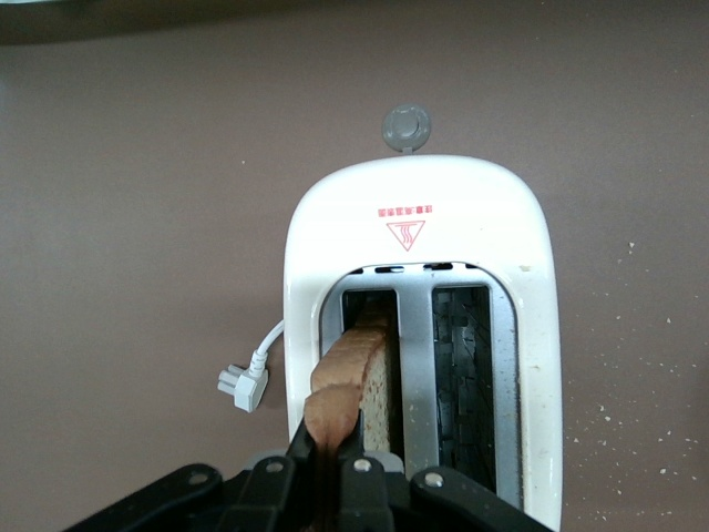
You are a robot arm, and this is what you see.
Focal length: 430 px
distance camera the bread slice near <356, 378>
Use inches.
~6.0 inches
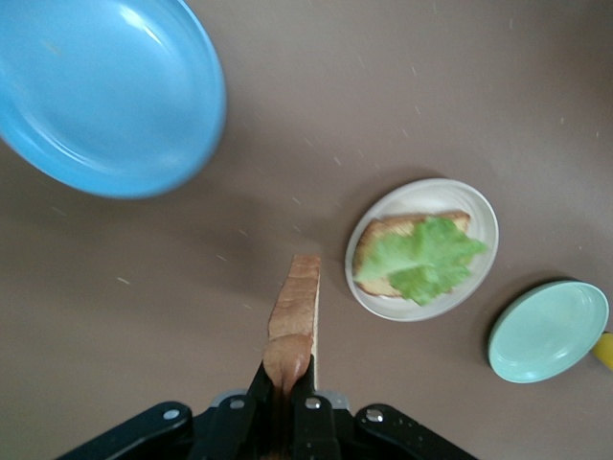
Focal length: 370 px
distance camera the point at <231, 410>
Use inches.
~4.4 inches
